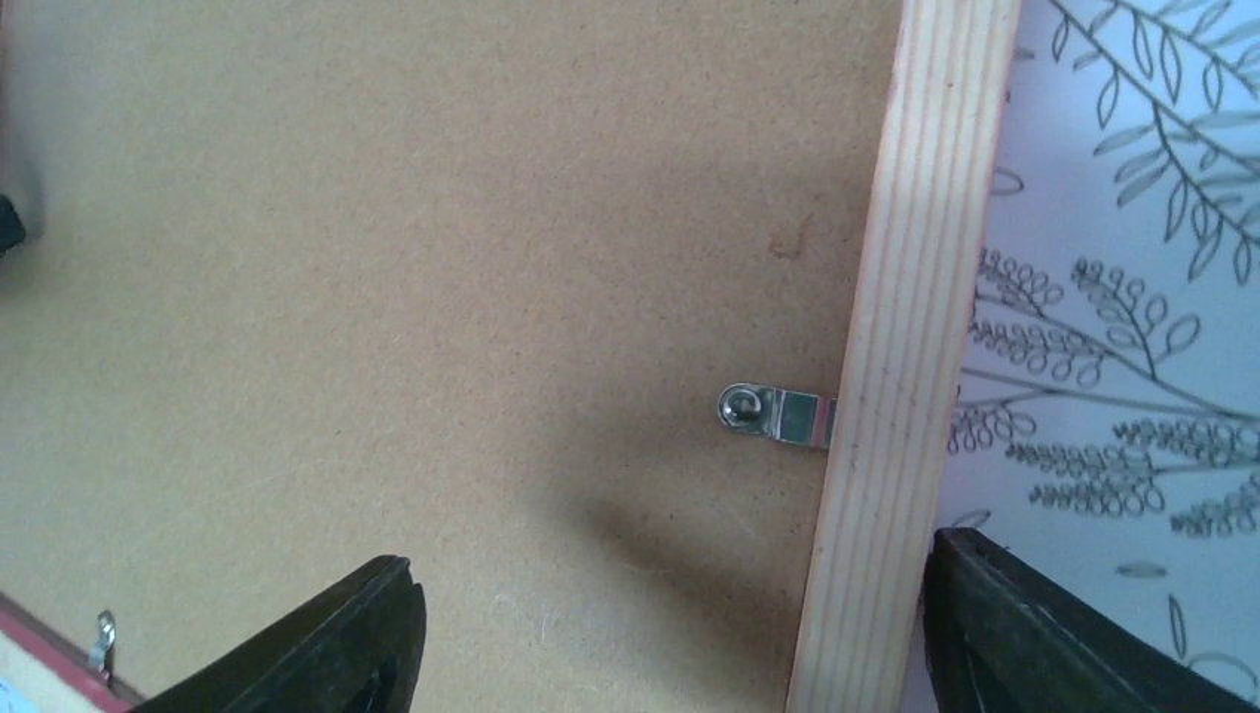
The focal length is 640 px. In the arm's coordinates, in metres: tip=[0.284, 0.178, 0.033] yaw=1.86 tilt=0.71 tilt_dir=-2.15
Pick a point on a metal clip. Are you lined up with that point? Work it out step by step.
Metal clip: at (774, 412)
Going straight down, the gripper lands at: (710, 557)
Offset right in the picture ≈ 0.013 m
Offset up in the picture ≈ 0.026 m
Picture right, in the arm's axes = (cos(yaw), sin(yaw)) = (cos(1.86), sin(1.86)) = (-0.285, 0.958)
Picture up, in the arm's axes = (-sin(yaw), cos(yaw)) = (-0.958, -0.285)
Move = offset right · picture right + offset up · picture up = 0.013 · (-0.285, 0.958) + 0.026 · (-0.958, -0.285) = (-0.029, 0.005) m
New position = tip + move = (0.284, 0.178) + (-0.029, 0.005) = (0.255, 0.183) m
Length of the move = √((-0.029)² + 0.005²) = 0.029 m
Lined up (within 0.02 m)? 0.029 ≥ 0.02, so no
